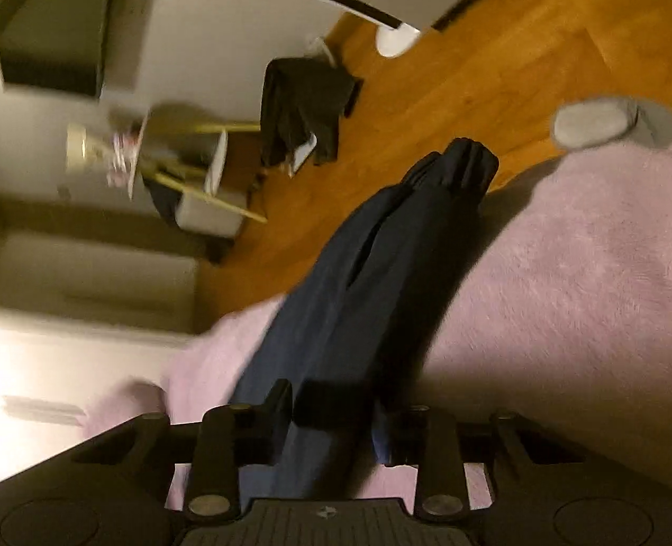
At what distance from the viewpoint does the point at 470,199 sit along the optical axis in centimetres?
13.5

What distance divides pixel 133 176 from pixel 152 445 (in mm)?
1848

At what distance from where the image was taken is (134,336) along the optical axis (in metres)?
1.984

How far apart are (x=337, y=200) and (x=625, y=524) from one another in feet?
4.552

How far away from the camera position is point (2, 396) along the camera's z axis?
4.924 feet

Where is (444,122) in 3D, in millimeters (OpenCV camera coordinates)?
(280, -393, 951)

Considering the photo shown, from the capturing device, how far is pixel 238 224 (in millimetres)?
2225

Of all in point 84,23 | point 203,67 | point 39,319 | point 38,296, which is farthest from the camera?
point 38,296

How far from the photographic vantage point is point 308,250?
5.101 ft

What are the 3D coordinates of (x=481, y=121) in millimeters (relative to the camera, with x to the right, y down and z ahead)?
(341, -361, 842)

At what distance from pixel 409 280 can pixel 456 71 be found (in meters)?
0.986

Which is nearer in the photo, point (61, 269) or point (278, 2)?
point (278, 2)

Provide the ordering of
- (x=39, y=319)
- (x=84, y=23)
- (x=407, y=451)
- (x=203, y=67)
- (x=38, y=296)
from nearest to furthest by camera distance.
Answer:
(x=407, y=451) < (x=84, y=23) < (x=203, y=67) < (x=39, y=319) < (x=38, y=296)

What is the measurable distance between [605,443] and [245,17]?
1655 mm

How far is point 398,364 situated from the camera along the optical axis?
0.426 feet

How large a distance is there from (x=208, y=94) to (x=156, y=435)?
1910 mm

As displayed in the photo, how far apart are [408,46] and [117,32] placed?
117.0cm

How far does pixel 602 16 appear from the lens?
53.4 cm

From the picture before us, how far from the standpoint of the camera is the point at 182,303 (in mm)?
3641

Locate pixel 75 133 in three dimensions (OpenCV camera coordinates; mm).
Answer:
(-1242, -691, 1520)

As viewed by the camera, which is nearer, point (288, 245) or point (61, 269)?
point (288, 245)

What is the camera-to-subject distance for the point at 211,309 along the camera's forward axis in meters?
2.842

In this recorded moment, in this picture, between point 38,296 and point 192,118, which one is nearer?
point 192,118
